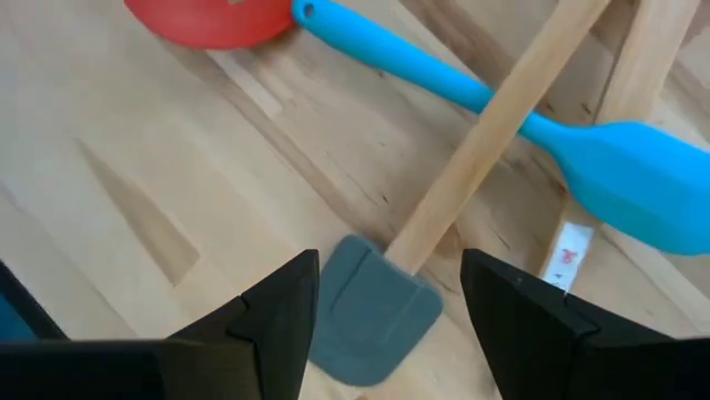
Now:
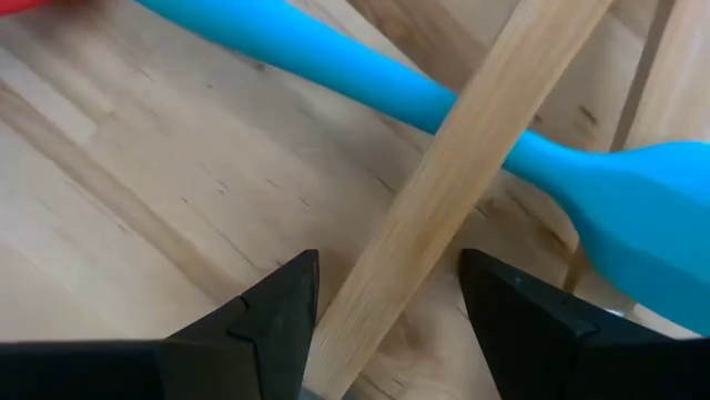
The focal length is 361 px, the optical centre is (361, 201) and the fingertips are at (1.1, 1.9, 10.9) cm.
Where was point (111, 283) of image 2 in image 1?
[282, 208]
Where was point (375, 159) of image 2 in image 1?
[446, 130]
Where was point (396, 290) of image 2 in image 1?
[451, 205]
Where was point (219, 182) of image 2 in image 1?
[350, 143]
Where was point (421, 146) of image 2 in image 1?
[475, 122]
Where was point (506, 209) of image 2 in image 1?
[529, 166]
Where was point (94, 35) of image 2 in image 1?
[288, 55]
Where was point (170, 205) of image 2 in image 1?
[320, 157]
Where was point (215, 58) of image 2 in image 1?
[355, 69]
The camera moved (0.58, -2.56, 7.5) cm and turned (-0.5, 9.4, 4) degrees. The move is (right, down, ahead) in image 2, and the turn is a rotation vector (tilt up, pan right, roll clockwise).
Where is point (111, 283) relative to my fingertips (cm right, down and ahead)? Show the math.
Same point in image 1: (282, 208)
Lens distortion: small
With the camera's turn undone = (282, 208) rotated by (0.5, -9.4, -4) degrees = (218, 213)
Parallax in x = 218 − 111 = 107 px
Pixels from centre = 218 − 361 = -143 px
Depth = (focal length × move right − pixels from centre × move ahead) / parallax = (361 × 0.58 − (-143) × 7.5) / 107 = (209.38 − (-1072.5)) / 107 = 1281.88 / 107 = 12.0 cm
Right of the camera = (x − centre x) × depth / focal length = (111 − 361) × 12.0 / 361 = -8.3 cm
Down from the camera = (y − centre y) × depth / focal length = (283 − 201) × 12.0 / 361 = 2.7 cm
From the fingertips = (right, down, depth) − fingertips = (-8.3, 2.7, 12.0) − (1.1, 1.9, 10.9) = (-9.4, 0.8, 1.1) cm
Would closing now pinch that exact spot? no
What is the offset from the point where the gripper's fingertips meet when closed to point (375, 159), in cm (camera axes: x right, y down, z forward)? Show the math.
Same point in image 1: (446, 130)
Lens distortion: small
With the camera's turn undone = (446, 130) rotated by (0.5, -9.4, -4) degrees = (380, 125)
Parallax in y = 125 − 159 = -34 px
Pixels from centre = 125 − 201 = -76 px
Depth = (focal length × move down − pixels from centre × move ahead) / parallax = (361 × (-2.56) − (-76) × 7.5) / (-34) = (-924.16 − (-570)) / (-34) = -354.16 / (-34) = 10.4 cm
Right of the camera = (x − centre x) × depth / focal length = (375 − 361) × 10.4 / 361 = 0.4 cm
Down from the camera = (y − centre y) × depth / focal length = (159 − 201) × 10.4 / 361 = -1.2 cm
From the fingertips = (right, down, depth) − fingertips = (0.4, -1.2, 10.4) − (1.1, 1.9, 10.9) = (-0.7, -3.1, -0.5) cm
Would closing now pinch that exact spot? no
